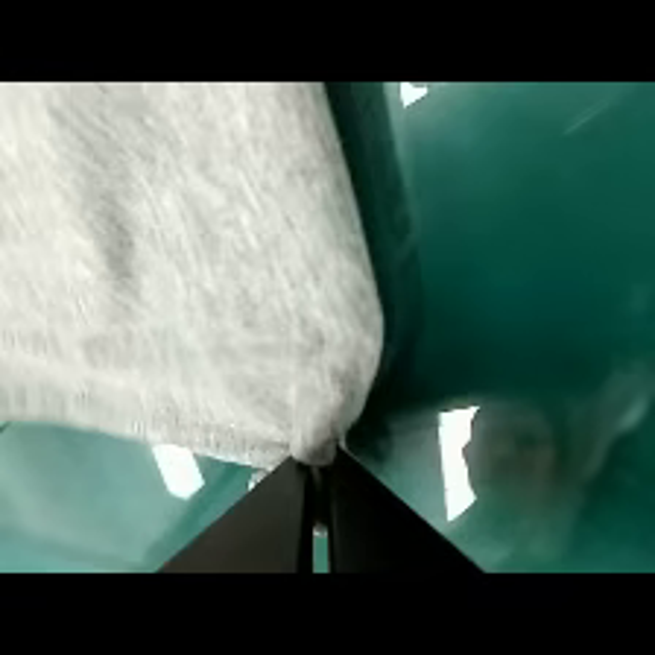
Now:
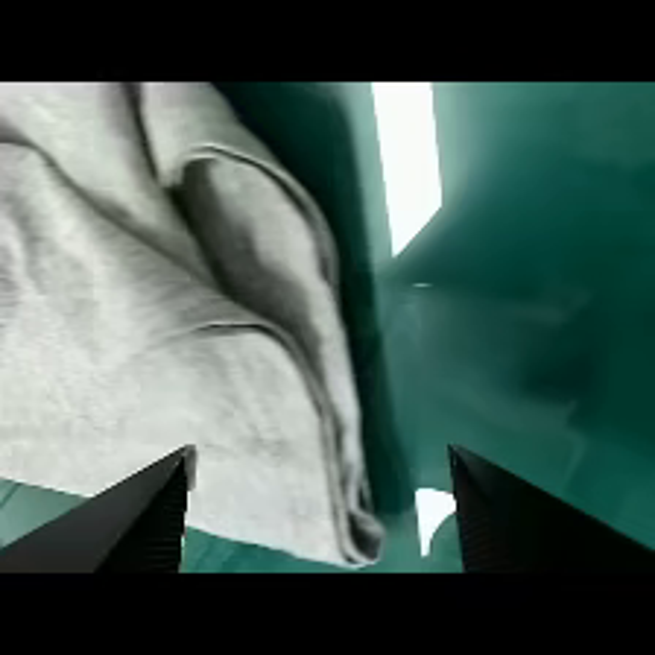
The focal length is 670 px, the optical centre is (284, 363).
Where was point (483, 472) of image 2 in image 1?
on the gripper
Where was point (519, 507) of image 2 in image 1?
on the gripper
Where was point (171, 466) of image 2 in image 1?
on the gripper
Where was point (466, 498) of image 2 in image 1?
on the gripper
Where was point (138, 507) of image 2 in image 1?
on the gripper
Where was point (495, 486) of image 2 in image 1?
on the gripper
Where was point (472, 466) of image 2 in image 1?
on the gripper
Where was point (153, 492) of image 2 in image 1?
on the gripper
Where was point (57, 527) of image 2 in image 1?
on the gripper
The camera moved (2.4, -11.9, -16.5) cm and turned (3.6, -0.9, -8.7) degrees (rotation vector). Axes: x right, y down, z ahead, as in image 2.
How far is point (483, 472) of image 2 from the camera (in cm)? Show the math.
Match in image 1: it moves with the camera, so can't triangulate
Depth by eye ≈ 15.5 cm
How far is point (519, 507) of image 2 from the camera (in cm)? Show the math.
Match in image 1: it moves with the camera, so can't triangulate
Depth by eye ≈ 13.5 cm
